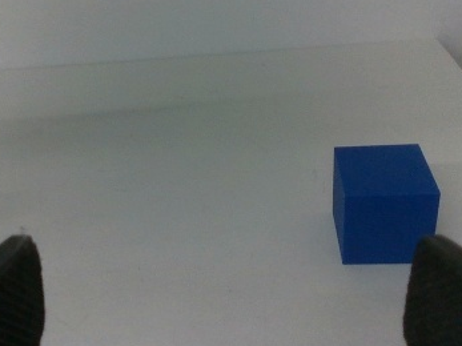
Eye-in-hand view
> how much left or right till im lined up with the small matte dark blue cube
9.9 cm to the right.
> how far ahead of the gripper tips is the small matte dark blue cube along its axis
20.2 cm ahead.
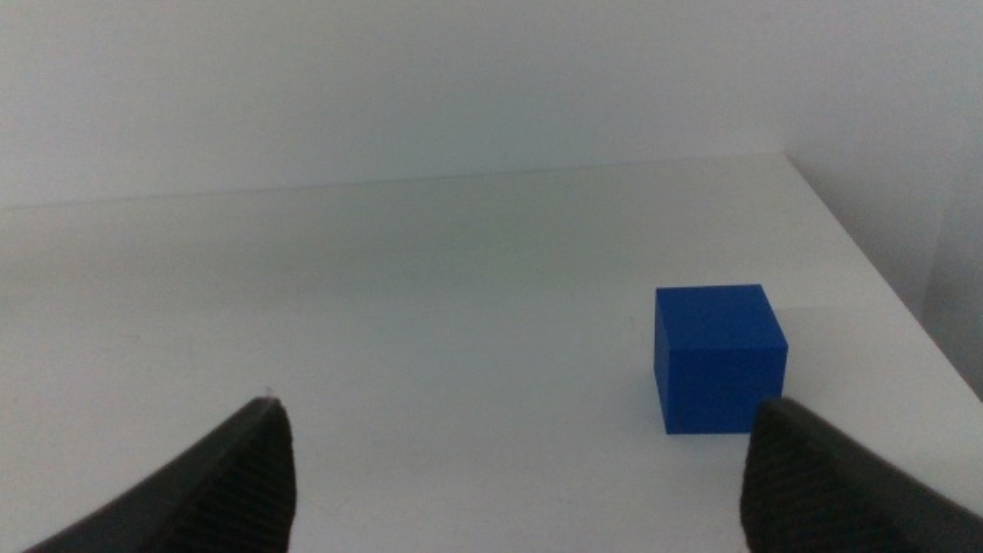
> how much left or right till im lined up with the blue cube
9.9 cm to the right.
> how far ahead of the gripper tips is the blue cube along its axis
19.2 cm ahead.
